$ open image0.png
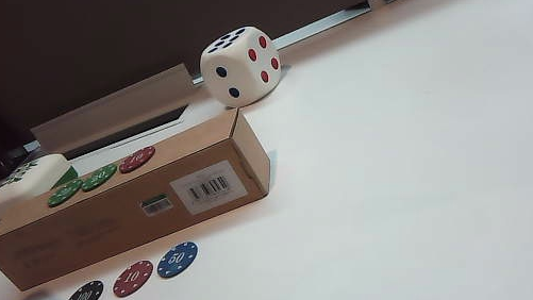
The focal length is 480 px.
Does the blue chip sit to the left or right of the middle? left
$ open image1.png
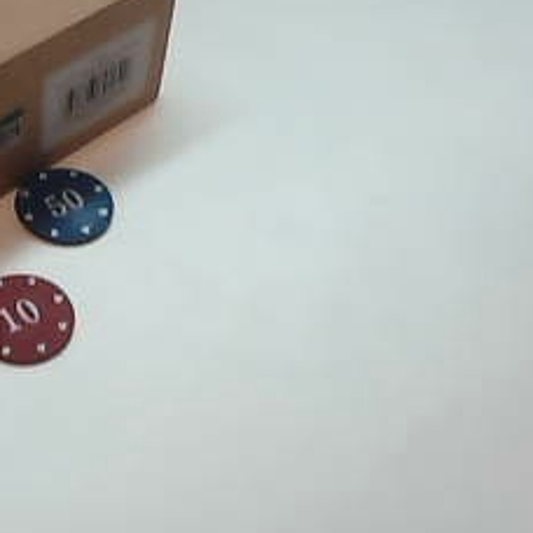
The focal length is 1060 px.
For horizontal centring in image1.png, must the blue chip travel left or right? right
